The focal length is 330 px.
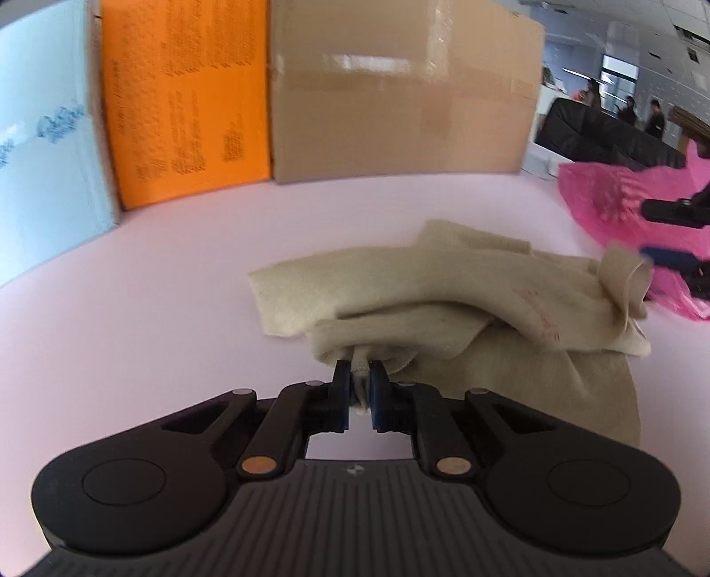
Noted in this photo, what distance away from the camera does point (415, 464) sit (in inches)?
2.42

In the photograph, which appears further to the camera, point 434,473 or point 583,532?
point 434,473

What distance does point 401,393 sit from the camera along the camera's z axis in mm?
105

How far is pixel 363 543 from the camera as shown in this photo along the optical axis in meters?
0.04

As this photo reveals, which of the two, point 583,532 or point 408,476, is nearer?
point 583,532

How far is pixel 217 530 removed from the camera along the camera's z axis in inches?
1.60

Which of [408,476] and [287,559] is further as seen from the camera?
[408,476]

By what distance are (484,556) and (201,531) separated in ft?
0.15

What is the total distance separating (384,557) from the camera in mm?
39

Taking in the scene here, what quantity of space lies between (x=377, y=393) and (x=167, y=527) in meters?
0.08

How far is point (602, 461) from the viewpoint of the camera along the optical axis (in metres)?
0.05

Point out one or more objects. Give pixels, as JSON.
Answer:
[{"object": "orange box", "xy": [187, 102]}, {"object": "taped cardboard box", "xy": [400, 89]}, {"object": "pale pink tabletop", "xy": [155, 320]}, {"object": "beige garment", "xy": [444, 302]}, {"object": "light blue box", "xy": [45, 156]}]

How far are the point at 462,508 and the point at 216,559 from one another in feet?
0.14

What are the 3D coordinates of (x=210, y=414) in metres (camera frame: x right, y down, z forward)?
(-0.042, 0.034, 0.084)

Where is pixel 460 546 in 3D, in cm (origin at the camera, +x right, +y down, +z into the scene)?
(1.6, 4.0, 3.9)

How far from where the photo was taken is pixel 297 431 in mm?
77

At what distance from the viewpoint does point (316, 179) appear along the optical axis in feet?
1.32
